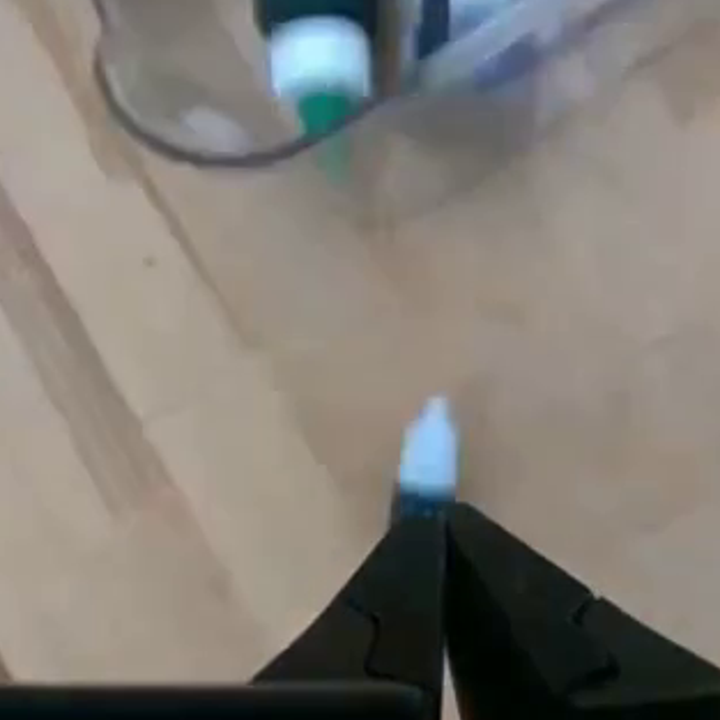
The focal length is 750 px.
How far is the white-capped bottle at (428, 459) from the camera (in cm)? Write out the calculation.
True size ≈ 1.6 cm
Opposite edges: (400, 454), (457, 465)
Size in the image = √((457 - 400)² + (465 - 454)²) = 58 px
Depth = focal length × true size / size in the image = 750 × 1.6 / 58 = 20.7 cm
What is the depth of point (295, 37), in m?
0.186
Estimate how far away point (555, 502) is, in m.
0.208
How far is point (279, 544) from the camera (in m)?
0.228
